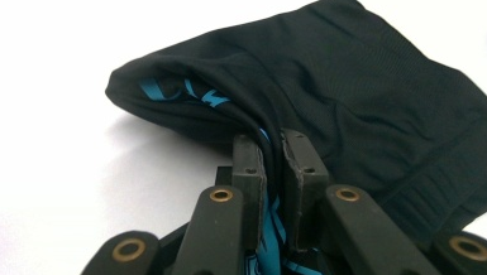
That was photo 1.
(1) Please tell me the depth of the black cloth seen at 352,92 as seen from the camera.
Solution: ~0.157 metres.
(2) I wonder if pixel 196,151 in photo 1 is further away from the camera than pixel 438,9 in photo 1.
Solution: No.
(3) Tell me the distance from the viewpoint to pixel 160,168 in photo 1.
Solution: ~0.135 metres.
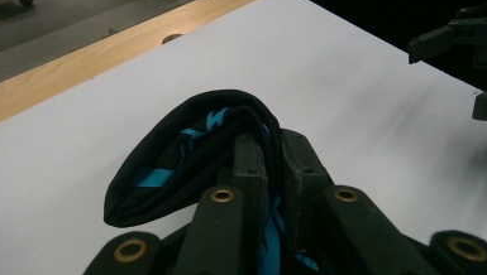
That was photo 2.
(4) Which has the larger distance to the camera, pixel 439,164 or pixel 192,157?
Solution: Pixel 439,164.
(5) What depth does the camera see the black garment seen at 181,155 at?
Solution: ~0.133 metres.
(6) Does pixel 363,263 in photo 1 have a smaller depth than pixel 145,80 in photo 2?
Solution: Yes.
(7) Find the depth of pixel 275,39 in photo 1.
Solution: ~0.171 metres.
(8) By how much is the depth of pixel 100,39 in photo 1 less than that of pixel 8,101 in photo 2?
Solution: 0.189 metres.
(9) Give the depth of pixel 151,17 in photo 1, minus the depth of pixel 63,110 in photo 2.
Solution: -0.145 metres.
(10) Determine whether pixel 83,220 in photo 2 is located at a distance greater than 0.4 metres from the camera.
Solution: No.
